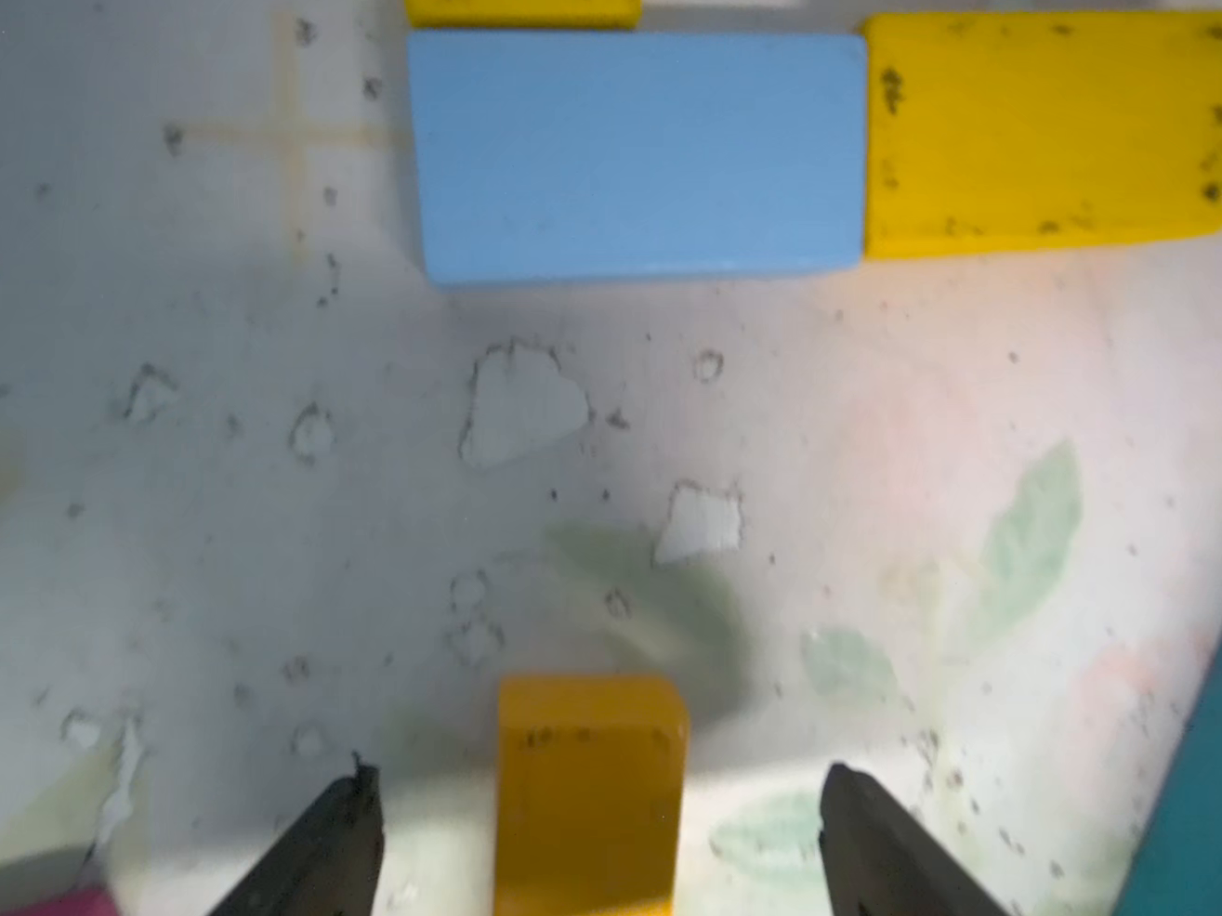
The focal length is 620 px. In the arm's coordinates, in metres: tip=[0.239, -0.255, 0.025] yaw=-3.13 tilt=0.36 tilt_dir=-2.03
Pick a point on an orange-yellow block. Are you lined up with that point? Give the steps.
Orange-yellow block: pixel (592, 756)
Spot straight below the gripper: (602, 780)
Offset right in the picture ≈ -0.003 m
Offset up in the picture ≈ 0.007 m
Picture right, in the arm's axes = (cos(yaw), sin(yaw)) = (cos(-3.13), sin(-3.13)) = (-1.000, -0.012)
Picture up, in the arm's axes = (-sin(yaw), cos(yaw)) = (0.012, -1.000)
Move = offset right × picture right + offset up × picture up = -0.003 × (-1.000, -0.012) + 0.007 × (0.012, -1.000) = (0.003, -0.007) m
New position = tip + move = (0.239, -0.255) + (0.003, -0.007) = (0.242, -0.262) m
Length of the move = √(0.003² + (-0.007)²) = 0.008 m
Lined up (within 0.02 m)? 0.008 < 0.02, so yes
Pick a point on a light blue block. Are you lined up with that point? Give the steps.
Light blue block: pixel (611, 152)
Spot straight below the gripper: (602, 780)
Offset right in the picture ≈ 0.001 m
Offset up in the picture ≈ 0.084 m
Picture right, in the arm's axes = (cos(yaw), sin(yaw)) = (cos(-3.13), sin(-3.13)) = (-1.000, -0.012)
Picture up, in the arm's axes = (-sin(yaw), cos(yaw)) = (0.012, -1.000)
Move = offset right × picture right + offset up × picture up = 0.001 × (-1.000, -0.012) + 0.084 × (0.012, -1.000) = (0.000, -0.084) m
New position = tip + move = (0.239, -0.255) + (0.000, -0.084) = (0.239, -0.339) m
Length of the move = √(0.000² + (-0.084)²) = 0.084 m
Lined up (within 0.02 m)? 0.084 ≥ 0.02, so no
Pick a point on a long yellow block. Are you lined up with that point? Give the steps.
Long yellow block: pixel (1050, 125)
Spot straight below the gripper: (602, 780)
Offset right in the picture ≈ 0.063 m
Offset up in the picture ≈ 0.089 m
Picture right, in the arm's axes = (cos(yaw), sin(yaw)) = (cos(-3.13), sin(-3.13)) = (-1.000, -0.012)
Picture up, in the arm's axes = (-sin(yaw), cos(yaw)) = (0.012, -1.000)
Move = offset right × picture right + offset up × picture up = 0.063 × (-1.000, -0.012) + 0.089 × (0.012, -1.000) = (-0.062, -0.090) m
New position = tip + move = (0.239, -0.255) + (-0.062, -0.090) = (0.177, -0.345) m
Length of the move = √((-0.062)² + (-0.090)²) = 0.109 m
Lined up (within 0.02 m)? 0.109 ≥ 0.02, so no
